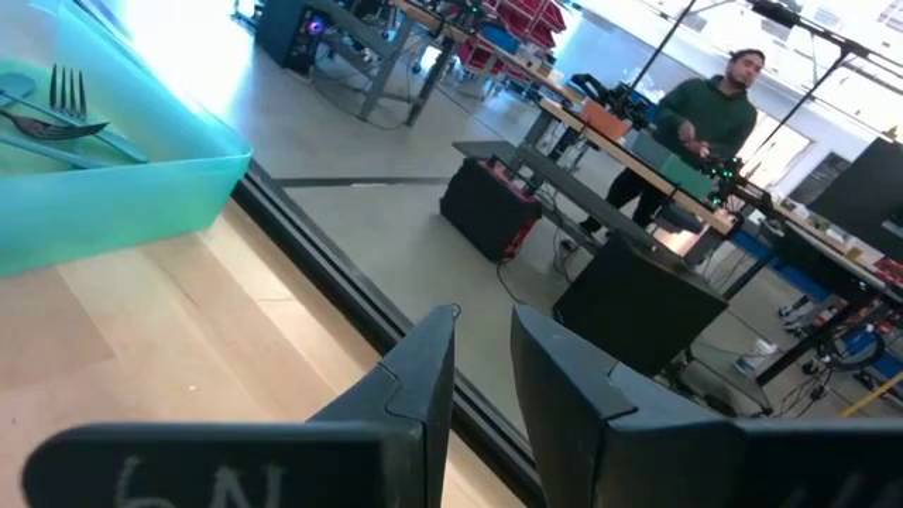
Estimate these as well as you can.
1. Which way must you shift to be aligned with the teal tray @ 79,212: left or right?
left
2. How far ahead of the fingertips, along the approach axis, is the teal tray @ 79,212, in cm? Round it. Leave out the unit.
14
